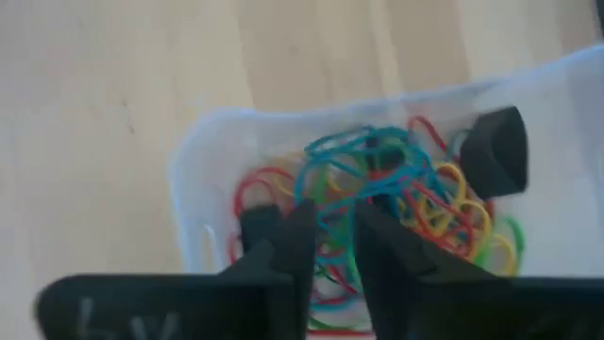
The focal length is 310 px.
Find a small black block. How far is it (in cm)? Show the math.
Location: (494, 154)
Edges: (486, 113), (502, 196)
Size in pixels = sqrt((502 - 486)**2 + (196 - 113)**2) = 85 px
Physical size ~ 4.9 cm
Depth = focal length * physical size / size in pixels = 310 * 4.9 / 85 = 17.9 cm
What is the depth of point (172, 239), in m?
0.177
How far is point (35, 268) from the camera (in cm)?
16.9
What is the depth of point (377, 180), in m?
0.158
